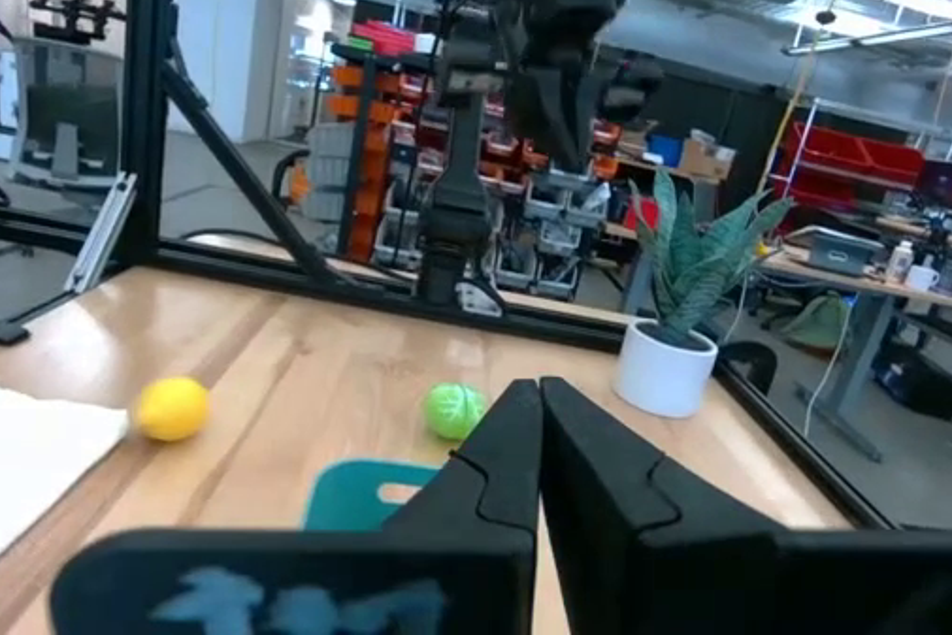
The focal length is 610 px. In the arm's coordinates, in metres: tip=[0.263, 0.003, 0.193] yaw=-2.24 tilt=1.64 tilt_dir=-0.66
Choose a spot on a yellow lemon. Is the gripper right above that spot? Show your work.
Yellow lemon: pixel (174, 402)
Spot straight below the gripper: below the picture
Offset right in the picture ≈ -0.173 m
Offset up in the picture ≈ 0.246 m
Picture right, in the arm's axes = (cos(yaw), sin(yaw)) = (cos(-2.24), sin(-2.24)) = (-0.620, -0.784)
Picture up, in the arm's axes = (-sin(yaw), cos(yaw)) = (0.784, -0.620)
Move = offset right * picture right + offset up * picture up = -0.173 * (-0.620, -0.784) + 0.246 * (0.784, -0.620) = (0.300, -0.017) m
Goal = tip + move = (0.263, 0.003) + (0.300, -0.017) = (0.563, -0.014) m
Distance to move = sqrt(0.300^2 + (-0.017)^2) = 0.300 m
Lined up (within 0.02 m)? 0.300 >= 0.02, so no
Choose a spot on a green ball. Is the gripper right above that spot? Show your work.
Green ball: pixel (455, 406)
Spot straight below the gripper: below the picture
Offset right in the picture ≈ 0.005 m
Offset up in the picture ≈ 0.314 m
Picture right, in the arm's axes = (cos(yaw), sin(yaw)) = (cos(-2.24), sin(-2.24)) = (-0.620, -0.784)
Picture up, in the arm's axes = (-sin(yaw), cos(yaw)) = (0.784, -0.620)
Move = offset right * picture right + offset up * picture up = 0.005 * (-0.620, -0.784) + 0.314 * (0.784, -0.620) = (0.243, -0.199) m
Goal = tip + move = (0.263, 0.003) + (0.243, -0.199) = (0.506, -0.196) m
Distance to move = sqrt(0.243^2 + (-0.199)^2) = 0.314 m
Lined up (within 0.02 m)? 0.314 >= 0.02, so no
